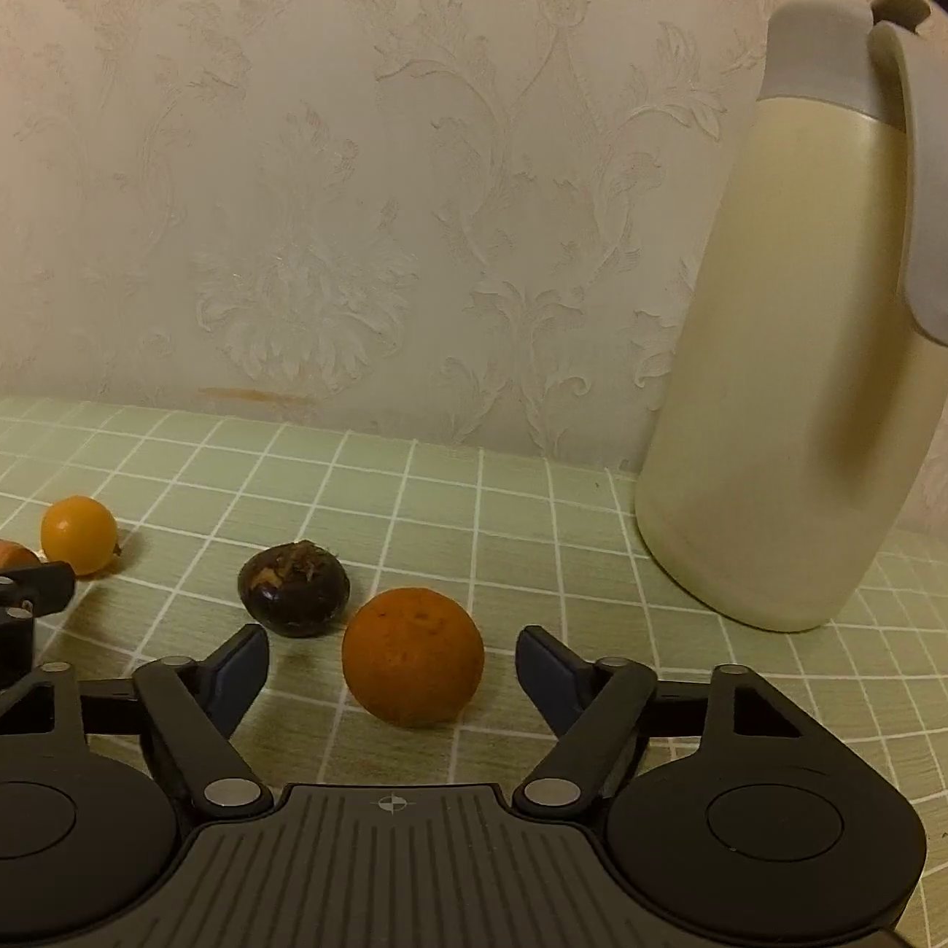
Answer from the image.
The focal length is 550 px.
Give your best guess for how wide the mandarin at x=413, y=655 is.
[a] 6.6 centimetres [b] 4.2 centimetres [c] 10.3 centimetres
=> [b]
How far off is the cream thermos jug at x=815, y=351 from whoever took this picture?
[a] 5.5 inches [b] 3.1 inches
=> [a]
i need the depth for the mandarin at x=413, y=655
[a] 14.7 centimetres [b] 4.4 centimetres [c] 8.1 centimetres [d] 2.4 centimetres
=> [a]
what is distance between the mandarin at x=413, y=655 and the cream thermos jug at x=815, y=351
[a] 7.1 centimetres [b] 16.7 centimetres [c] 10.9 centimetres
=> [b]
